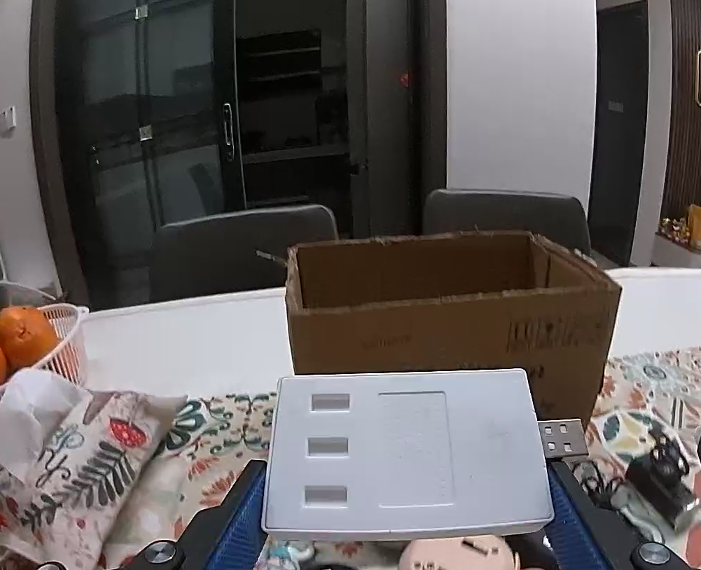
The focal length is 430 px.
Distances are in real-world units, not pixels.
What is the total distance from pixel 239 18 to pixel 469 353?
1.69 metres

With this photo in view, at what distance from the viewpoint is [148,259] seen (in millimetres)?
1615

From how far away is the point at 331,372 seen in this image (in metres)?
0.25

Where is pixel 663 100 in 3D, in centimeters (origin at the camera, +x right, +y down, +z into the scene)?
(191.8, -130.5, 205.3)

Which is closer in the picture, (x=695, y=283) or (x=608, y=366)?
(x=608, y=366)

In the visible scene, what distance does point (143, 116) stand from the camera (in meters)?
1.41

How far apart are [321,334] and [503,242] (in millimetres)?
209

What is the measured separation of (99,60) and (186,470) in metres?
1.67

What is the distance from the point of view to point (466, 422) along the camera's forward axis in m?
0.10

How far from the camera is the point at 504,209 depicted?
854 millimetres

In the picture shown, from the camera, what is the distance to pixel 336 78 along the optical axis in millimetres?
1585

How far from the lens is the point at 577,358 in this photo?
0.883 ft

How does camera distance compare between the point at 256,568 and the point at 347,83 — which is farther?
the point at 347,83

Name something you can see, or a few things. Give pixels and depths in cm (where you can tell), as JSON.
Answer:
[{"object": "orange basket", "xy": [66, 333]}, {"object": "cardboard box", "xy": [447, 328], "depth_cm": 24.4}, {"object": "table", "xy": [187, 328], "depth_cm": 59.1}, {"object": "hub", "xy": [403, 454], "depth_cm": 10.0}, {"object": "tissue pouch", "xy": [82, 461], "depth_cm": 26.5}]

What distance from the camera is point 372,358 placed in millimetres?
248

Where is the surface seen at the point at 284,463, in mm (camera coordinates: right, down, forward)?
(-18, 44, 101)

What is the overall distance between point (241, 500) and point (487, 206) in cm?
85.5
